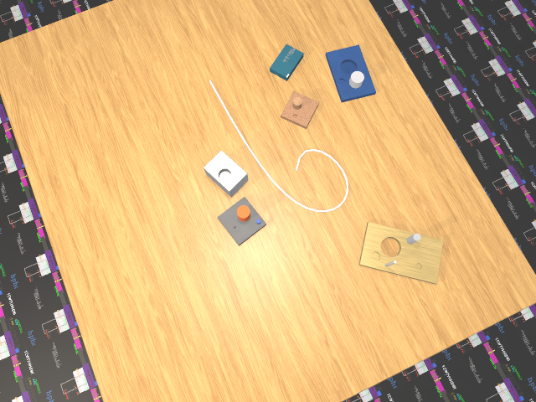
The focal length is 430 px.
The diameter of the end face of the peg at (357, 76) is 32 mm.
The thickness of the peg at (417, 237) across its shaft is 16 mm.
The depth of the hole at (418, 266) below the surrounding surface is 4 mm.
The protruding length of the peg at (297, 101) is 22 mm.
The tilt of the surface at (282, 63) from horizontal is 0°.
